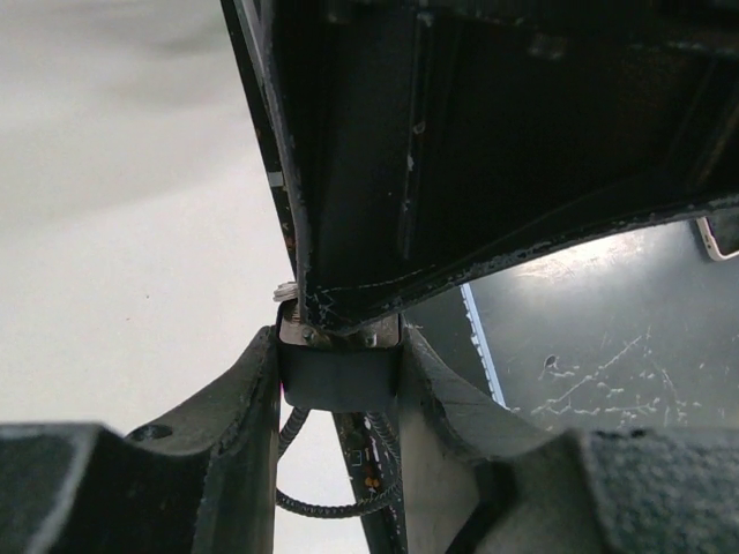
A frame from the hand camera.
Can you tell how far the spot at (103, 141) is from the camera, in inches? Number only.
15.2
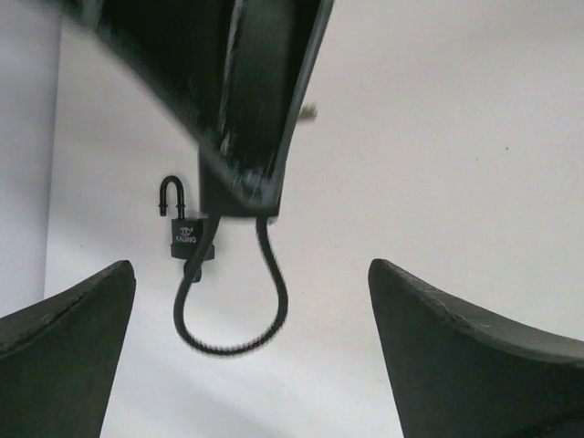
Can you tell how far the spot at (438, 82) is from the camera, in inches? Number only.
13.6
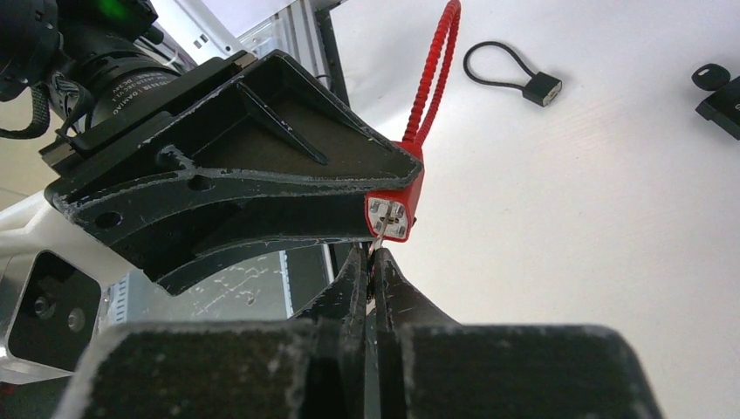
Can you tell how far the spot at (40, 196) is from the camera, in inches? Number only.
5.5
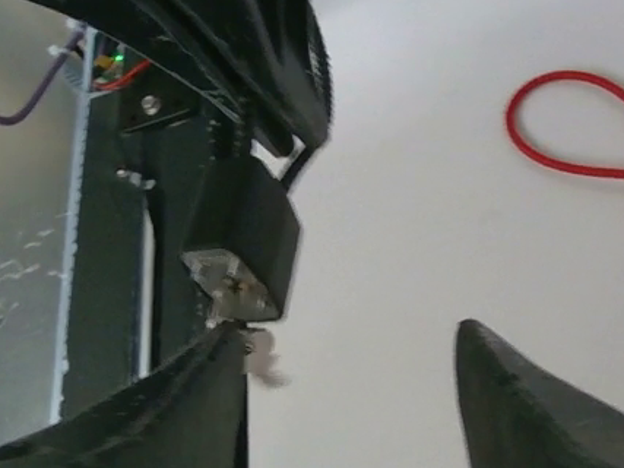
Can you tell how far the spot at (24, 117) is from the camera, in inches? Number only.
21.9
